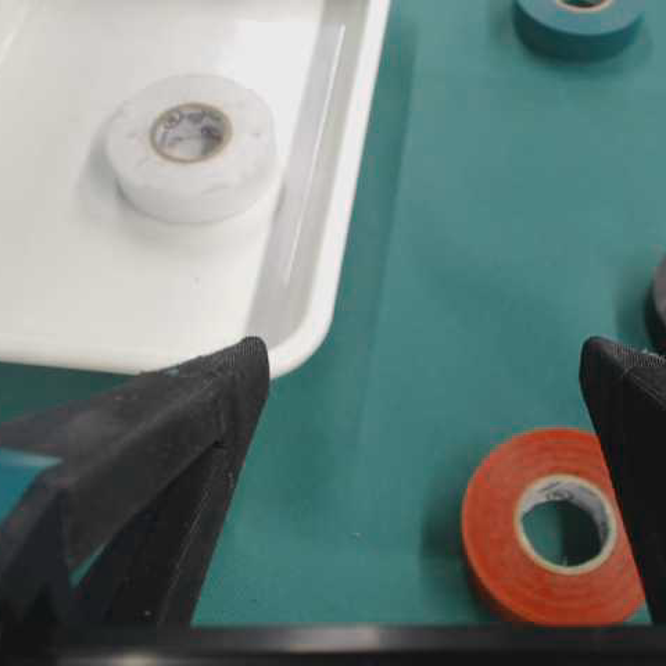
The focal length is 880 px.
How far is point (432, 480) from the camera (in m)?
0.341
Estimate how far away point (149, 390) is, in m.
0.128
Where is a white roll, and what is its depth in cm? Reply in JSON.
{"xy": [192, 146], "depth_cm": 41.9}
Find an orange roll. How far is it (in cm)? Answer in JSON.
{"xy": [557, 525], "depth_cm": 33.1}
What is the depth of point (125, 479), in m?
0.106
